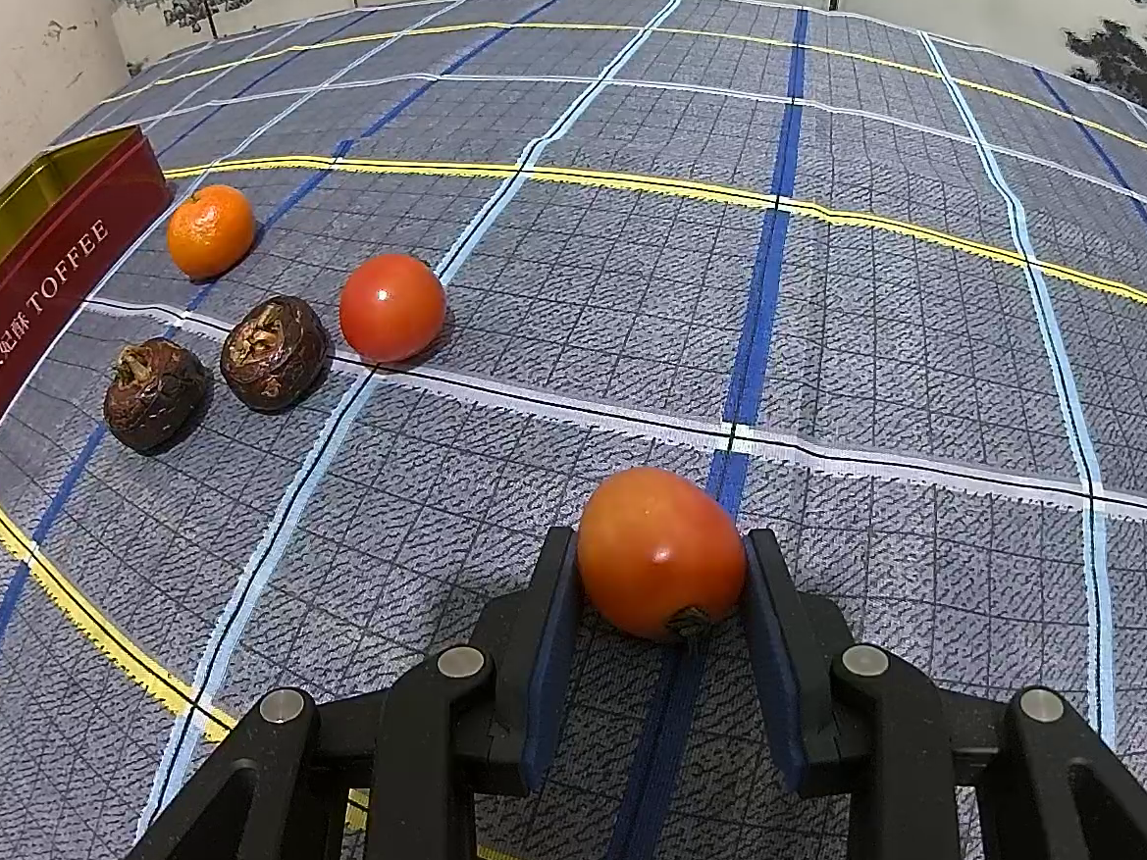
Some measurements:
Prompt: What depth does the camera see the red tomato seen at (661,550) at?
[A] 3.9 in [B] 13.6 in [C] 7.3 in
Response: A

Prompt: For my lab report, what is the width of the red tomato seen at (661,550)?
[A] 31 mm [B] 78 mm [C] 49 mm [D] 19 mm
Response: A

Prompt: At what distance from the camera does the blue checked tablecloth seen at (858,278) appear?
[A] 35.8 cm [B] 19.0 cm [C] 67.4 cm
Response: B

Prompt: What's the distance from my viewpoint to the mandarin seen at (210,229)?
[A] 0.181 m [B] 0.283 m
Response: A

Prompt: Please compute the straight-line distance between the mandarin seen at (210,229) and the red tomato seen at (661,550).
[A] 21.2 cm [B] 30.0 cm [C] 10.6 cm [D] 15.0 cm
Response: A

